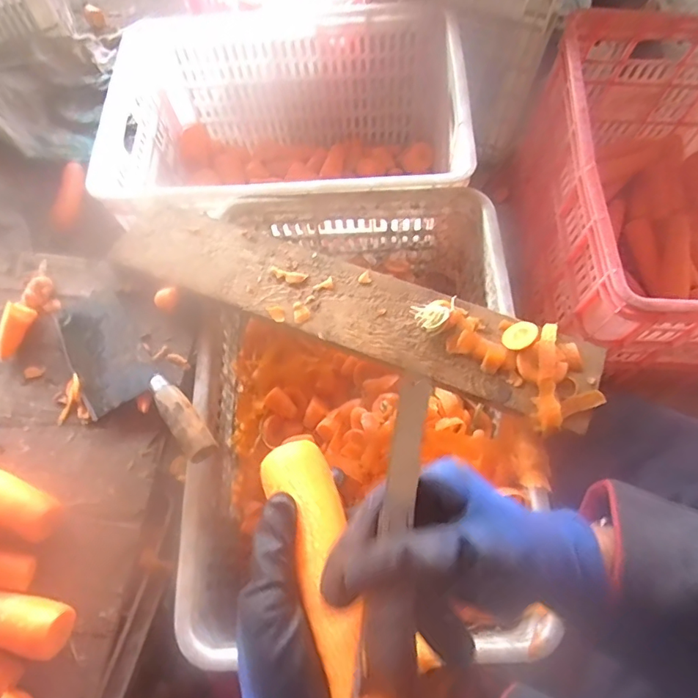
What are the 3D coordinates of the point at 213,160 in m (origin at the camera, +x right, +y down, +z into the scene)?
(-0.253, -0.352, 0.940)

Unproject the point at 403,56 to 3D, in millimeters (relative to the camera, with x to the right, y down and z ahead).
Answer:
(91, -485, 832)

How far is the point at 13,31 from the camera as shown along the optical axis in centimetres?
100.4

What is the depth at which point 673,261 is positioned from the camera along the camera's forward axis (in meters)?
0.872

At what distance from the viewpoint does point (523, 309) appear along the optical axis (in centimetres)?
91.0

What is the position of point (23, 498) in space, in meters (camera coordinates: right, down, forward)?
(-0.304, 0.139, 0.468)

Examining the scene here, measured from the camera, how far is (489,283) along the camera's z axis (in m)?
0.607

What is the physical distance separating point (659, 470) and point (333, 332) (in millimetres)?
351

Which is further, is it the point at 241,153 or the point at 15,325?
the point at 241,153

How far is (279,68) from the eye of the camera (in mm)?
847

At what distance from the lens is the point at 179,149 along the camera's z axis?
0.936 meters

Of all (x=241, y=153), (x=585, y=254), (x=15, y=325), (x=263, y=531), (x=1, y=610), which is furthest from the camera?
(x=241, y=153)

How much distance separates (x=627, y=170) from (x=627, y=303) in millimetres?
507

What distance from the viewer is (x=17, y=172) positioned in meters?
0.972

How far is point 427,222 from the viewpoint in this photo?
68.5 centimetres

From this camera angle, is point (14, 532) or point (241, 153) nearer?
point (14, 532)

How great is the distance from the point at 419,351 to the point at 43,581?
0.416 m

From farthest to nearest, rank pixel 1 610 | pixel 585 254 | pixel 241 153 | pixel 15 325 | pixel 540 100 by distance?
pixel 241 153, pixel 540 100, pixel 585 254, pixel 15 325, pixel 1 610

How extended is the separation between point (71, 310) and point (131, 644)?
14.04 inches

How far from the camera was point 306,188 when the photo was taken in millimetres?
641

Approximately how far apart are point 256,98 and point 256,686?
91.3 centimetres

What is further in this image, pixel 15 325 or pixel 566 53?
pixel 566 53

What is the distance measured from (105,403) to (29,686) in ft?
0.826
